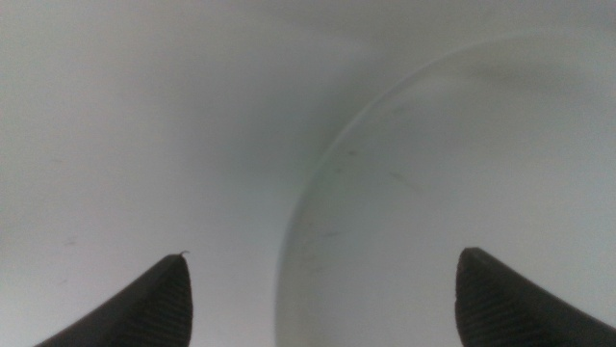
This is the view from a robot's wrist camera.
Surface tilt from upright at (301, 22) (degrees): 90
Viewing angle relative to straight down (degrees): 11
